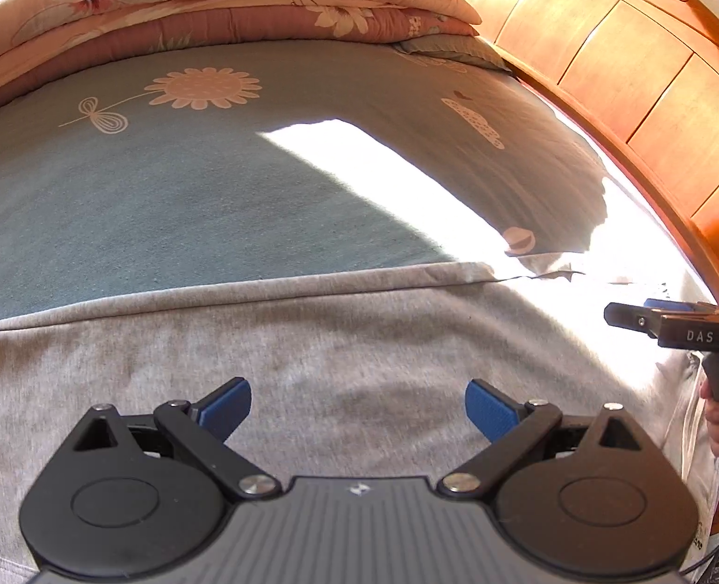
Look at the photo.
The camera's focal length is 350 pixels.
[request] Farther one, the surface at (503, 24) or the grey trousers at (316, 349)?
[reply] The surface at (503, 24) is further away.
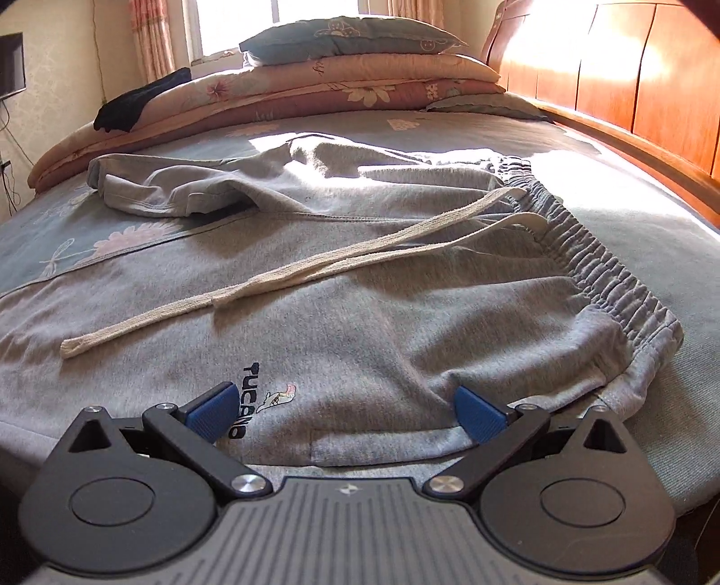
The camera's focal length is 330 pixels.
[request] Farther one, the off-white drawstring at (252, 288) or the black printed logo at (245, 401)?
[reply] The off-white drawstring is further away.
